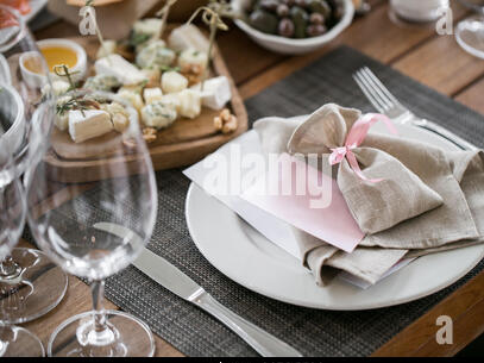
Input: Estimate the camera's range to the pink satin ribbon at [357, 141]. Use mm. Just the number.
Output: 940
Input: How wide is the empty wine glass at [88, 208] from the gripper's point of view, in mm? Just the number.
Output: 89
